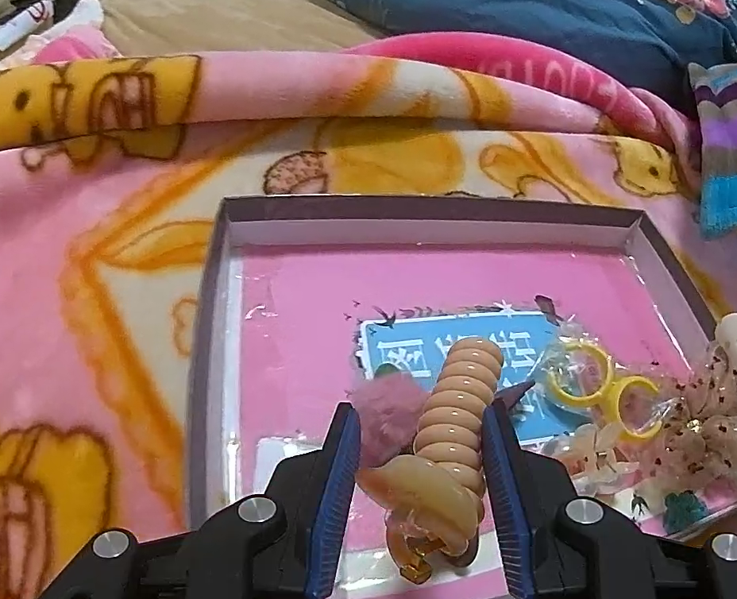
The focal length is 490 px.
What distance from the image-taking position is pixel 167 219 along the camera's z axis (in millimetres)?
316

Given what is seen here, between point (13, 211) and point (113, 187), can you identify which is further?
point (113, 187)

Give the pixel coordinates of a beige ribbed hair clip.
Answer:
[453,423]

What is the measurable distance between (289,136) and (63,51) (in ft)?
0.956

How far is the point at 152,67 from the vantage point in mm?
321

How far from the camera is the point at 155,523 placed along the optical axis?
0.195 m

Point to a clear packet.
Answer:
(586, 379)

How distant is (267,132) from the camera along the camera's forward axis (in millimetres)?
392

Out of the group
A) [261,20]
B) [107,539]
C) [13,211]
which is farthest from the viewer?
[261,20]

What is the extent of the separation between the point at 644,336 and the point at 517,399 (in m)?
0.125

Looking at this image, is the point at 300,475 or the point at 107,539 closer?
the point at 107,539

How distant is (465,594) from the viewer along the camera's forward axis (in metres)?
0.184

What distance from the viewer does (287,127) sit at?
15.75 inches

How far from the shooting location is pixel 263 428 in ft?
0.754

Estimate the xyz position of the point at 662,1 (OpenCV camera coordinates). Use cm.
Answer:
(34.1, -36.2, 42.7)

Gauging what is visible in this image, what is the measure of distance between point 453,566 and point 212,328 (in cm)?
16.2

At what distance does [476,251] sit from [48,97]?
34.5cm

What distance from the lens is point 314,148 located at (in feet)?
1.274

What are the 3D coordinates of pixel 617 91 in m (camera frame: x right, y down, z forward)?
(0.260, -0.224, 0.439)

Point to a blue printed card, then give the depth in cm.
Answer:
(395, 343), 27.0 cm

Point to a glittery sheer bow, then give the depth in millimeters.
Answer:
(705, 423), 222 millimeters

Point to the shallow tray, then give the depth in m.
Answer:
(229, 303), 0.277 m
